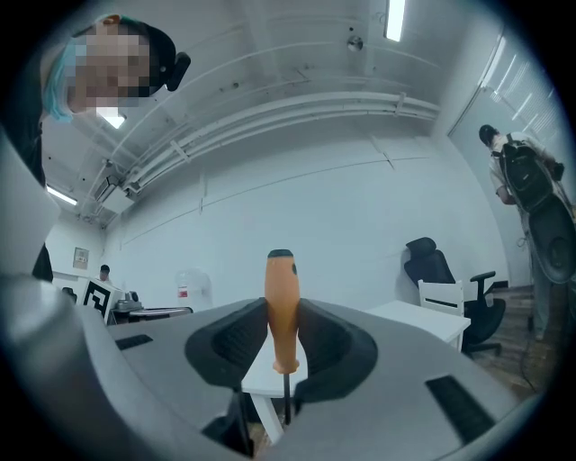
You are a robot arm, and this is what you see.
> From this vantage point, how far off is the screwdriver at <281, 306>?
Approximately 9 cm.
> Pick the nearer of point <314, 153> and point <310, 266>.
Point <310, 266>.
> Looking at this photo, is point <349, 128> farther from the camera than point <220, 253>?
Yes.
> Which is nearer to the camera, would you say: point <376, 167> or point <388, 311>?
Point <388, 311>.
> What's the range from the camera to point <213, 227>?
Approximately 151 cm.
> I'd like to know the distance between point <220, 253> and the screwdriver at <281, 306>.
Approximately 151 cm.
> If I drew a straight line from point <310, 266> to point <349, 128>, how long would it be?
Approximately 213 cm.
